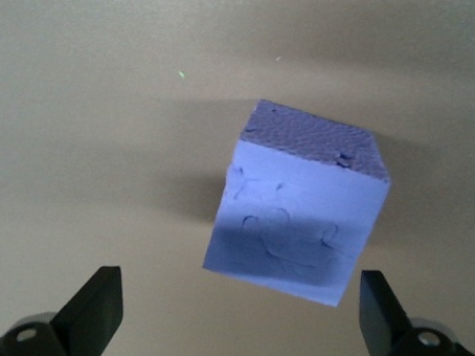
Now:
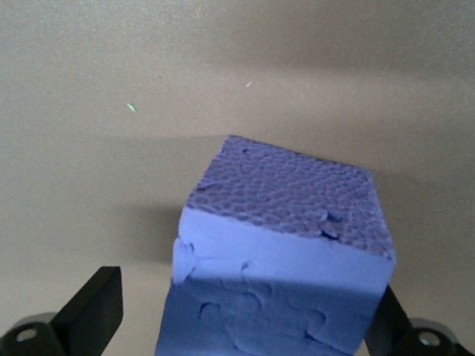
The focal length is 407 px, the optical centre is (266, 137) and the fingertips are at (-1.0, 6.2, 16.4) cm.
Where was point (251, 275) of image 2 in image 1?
[284, 193]
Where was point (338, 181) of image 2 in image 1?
[347, 135]
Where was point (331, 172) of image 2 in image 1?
[341, 129]
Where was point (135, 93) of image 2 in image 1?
[185, 63]
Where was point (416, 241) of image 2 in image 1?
[407, 190]
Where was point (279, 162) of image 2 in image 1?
[301, 120]
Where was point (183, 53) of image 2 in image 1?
[227, 32]
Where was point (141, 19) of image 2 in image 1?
[193, 3]
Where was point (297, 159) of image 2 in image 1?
[315, 119]
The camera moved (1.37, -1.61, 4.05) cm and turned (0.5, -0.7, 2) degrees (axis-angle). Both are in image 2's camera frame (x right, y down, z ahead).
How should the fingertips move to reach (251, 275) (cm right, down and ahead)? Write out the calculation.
In image 1: (284, 193)
Lens distortion: small
With the camera's turn undone = (284, 193) rotated by (-0.5, 0.7, -2) degrees = (291, 196)
Shift in y = 196 − 275 = -79 px
Pixels from centre = 196 − 137 = 59 px
Depth = (focal length × move down − pixels from centre × move ahead) ÷ shift = (407 × (-1.61) − 59 × 4.05) ÷ (-79) = (-655.27 − 238.95) ÷ (-79) = -894.22 ÷ (-79) = 11.3 cm
Right of the camera = (x − centre x) × depth ÷ focal length = (251 − 266) × 11.3 ÷ 407 = -0.4 cm
Down from the camera = (y − centre y) × depth ÷ focal length = (275 − 137) × 11.3 ÷ 407 = 3.8 cm
Offset = (right, down, depth) − fingertips = (-0.4, 3.8, 11.3) − (-1.0, 6.2, 16.4) = (0.6, -2.4, -5.1) cm
Between the fingers? no
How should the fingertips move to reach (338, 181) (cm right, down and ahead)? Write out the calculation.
In image 1: (347, 135)
Lens distortion: small
With the camera's turn undone = (347, 135) rotated by (-0.5, 0.7, -2) degrees = (352, 136)
Shift in y = 136 − 181 = -45 px
Pixels from centre = 136 − 137 = -1 px
Depth = (focal length × move down − pixels from centre × move ahead) ÷ shift = (407 × (-1.61) − (-1) × 4.05) ÷ (-45) = (-655.27 − (-4.05)) ÷ (-45) = -651.22 ÷ (-45) = 14.5 cm
Right of the camera = (x − centre x) × depth ÷ focal length = (338 − 266) × 14.5 ÷ 407 = 2.6 cm
Down from the camera = (y − centre y) × depth ÷ focal length = (181 − 137) × 14.5 ÷ 407 = 1.6 cm
Offset = (right, down, depth) − fingertips = (2.6, 1.6, 14.5) − (-1.0, 6.2, 16.4) = (3.6, -4.6, -1.9) cm
Between the fingers? no
